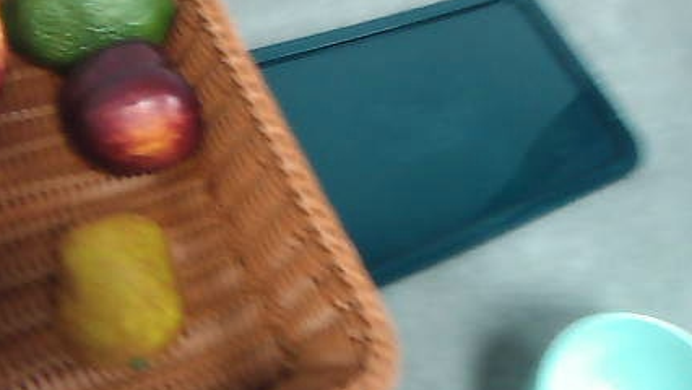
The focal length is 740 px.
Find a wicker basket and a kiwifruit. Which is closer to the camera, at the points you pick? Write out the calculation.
Wicker basket: at (317, 290), depth ≈ 34.6 cm
Kiwifruit: at (119, 290), depth ≈ 30.8 cm
Depths: 30.8 < 34.6
Closer to the camera: kiwifruit
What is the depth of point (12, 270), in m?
0.34
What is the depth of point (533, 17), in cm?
52.8
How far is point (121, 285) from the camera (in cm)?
30.9
